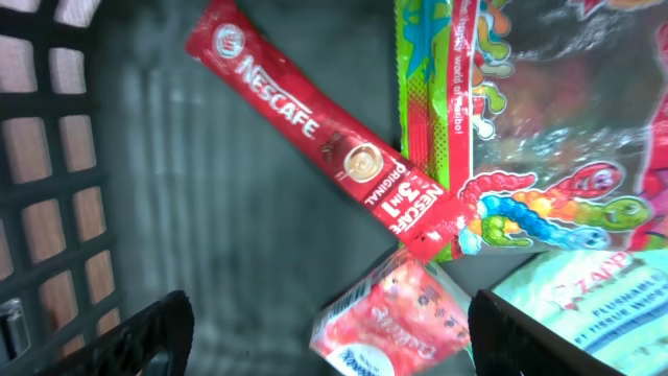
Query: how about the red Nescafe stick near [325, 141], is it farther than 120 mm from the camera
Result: Yes
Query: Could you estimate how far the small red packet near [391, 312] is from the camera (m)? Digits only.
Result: 0.160
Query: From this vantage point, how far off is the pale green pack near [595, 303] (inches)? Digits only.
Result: 6.4
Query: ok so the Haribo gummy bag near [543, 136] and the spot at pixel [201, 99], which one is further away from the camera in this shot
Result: spot at pixel [201, 99]
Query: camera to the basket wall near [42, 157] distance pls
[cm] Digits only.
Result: 14.0
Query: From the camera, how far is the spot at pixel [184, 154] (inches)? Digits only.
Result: 7.1
